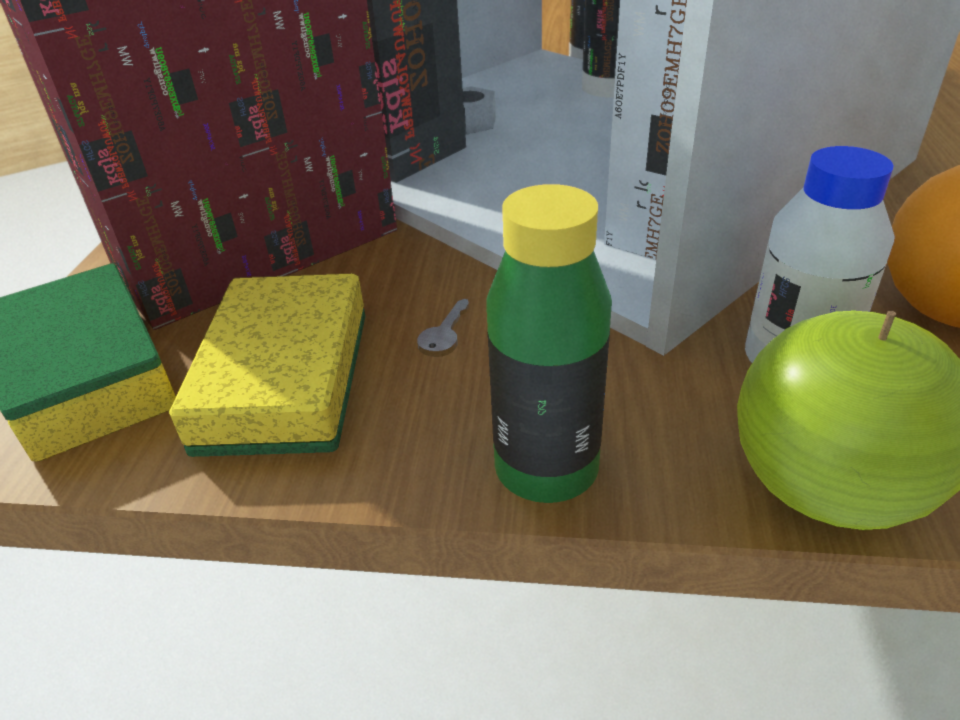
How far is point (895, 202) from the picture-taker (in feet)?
1.515

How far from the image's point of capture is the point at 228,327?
346mm

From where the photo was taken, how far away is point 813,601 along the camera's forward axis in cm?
28.2

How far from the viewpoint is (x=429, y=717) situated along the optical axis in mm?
1037

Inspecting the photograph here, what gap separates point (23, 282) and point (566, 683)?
1769mm

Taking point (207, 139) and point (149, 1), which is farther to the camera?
point (207, 139)

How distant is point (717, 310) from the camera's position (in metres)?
0.379

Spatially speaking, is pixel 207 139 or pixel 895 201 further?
pixel 895 201

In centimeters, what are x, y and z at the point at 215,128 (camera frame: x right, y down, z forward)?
(-12.9, -11.3, 36.2)

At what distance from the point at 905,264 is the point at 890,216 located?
0.398 ft

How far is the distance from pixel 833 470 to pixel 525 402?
102 millimetres

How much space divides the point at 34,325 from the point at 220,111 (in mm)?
134

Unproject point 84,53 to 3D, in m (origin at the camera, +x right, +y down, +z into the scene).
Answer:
(-0.166, -0.129, 0.313)

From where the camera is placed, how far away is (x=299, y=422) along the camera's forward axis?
0.305m

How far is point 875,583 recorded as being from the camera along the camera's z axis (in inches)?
10.68

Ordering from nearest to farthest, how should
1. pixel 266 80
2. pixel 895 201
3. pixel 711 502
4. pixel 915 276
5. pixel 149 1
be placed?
pixel 711 502
pixel 149 1
pixel 915 276
pixel 266 80
pixel 895 201

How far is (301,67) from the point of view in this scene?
0.375 meters
